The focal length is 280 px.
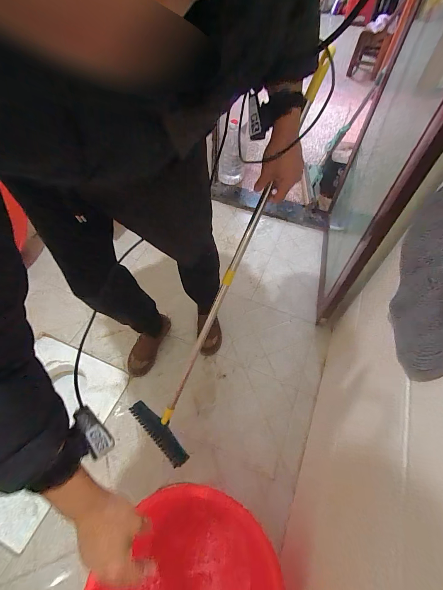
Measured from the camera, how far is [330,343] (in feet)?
3.57

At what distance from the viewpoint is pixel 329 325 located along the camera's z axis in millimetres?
1114

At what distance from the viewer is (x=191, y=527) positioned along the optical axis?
0.74 metres

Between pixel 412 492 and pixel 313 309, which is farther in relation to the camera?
pixel 313 309

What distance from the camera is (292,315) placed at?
119.4cm

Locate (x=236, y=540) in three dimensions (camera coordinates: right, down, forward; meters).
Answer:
(0.038, 0.639, 0.718)

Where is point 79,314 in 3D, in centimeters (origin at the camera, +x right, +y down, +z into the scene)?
(-59.1, 8.2, 114.6)

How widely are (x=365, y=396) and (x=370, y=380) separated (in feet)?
0.12

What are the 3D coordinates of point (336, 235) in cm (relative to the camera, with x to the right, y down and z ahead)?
(48.9, -25.3, 117.4)

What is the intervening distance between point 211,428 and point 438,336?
76.1 cm

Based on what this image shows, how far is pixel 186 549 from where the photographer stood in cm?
71.5

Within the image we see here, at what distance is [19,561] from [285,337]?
104.9cm

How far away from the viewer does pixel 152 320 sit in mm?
987

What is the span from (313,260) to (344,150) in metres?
0.64

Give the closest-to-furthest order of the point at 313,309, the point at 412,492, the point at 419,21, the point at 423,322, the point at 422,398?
the point at 412,492 → the point at 422,398 → the point at 423,322 → the point at 419,21 → the point at 313,309

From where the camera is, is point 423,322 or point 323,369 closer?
point 423,322

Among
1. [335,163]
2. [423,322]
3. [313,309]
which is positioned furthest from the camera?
[335,163]

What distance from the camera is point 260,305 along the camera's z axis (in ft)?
4.06

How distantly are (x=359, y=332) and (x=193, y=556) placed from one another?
2.406ft

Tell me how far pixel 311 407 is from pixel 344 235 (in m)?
0.66

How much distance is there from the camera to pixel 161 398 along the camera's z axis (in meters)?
1.01

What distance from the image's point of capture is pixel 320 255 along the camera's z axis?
1330 millimetres

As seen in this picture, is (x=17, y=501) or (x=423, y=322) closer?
(x=423, y=322)
